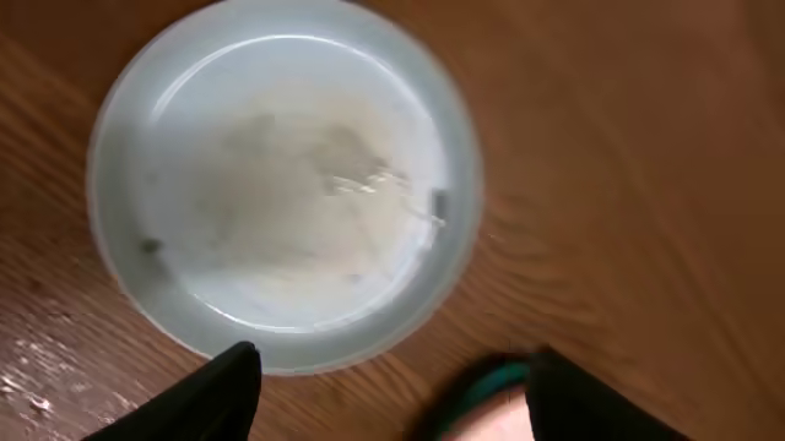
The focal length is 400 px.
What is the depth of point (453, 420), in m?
0.255
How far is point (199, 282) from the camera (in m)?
0.198
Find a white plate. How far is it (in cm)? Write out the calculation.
Pixel: (285, 178)
Opposite edges: (88, 186), (480, 186)
Size in the image = 480 - 88 = 392 px
True size ≈ 20.0 cm
Depth = focal length * true size / size in the image = 400 * 20.0 / 392 = 20.4 cm
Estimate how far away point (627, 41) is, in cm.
26.7
